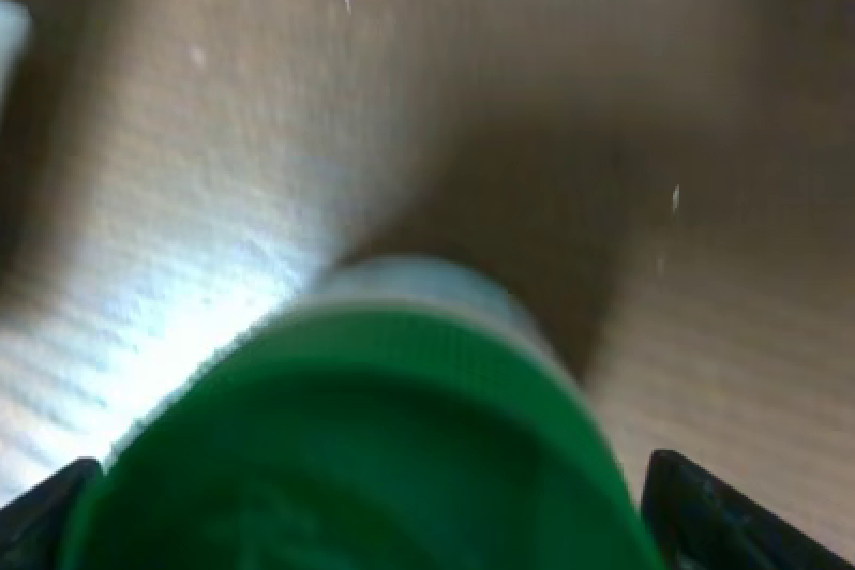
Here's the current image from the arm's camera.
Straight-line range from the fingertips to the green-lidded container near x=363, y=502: 1.1 inches.
